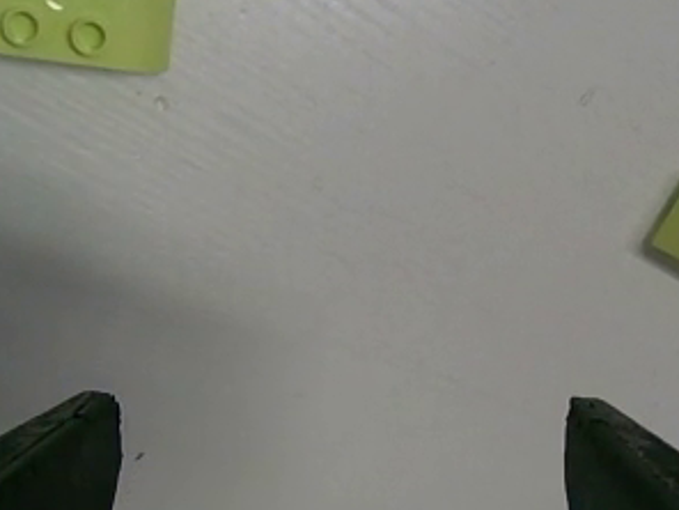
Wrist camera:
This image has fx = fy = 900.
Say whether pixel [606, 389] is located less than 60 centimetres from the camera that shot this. yes
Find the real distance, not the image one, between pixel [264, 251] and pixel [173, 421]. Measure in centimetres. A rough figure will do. It comes to 6 centimetres.
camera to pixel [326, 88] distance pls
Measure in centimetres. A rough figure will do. About 28 centimetres from the camera.
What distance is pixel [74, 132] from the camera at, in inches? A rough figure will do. Close to 10 inches.
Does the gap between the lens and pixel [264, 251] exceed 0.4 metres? no
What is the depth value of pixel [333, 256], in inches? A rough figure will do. Roughly 12 inches.
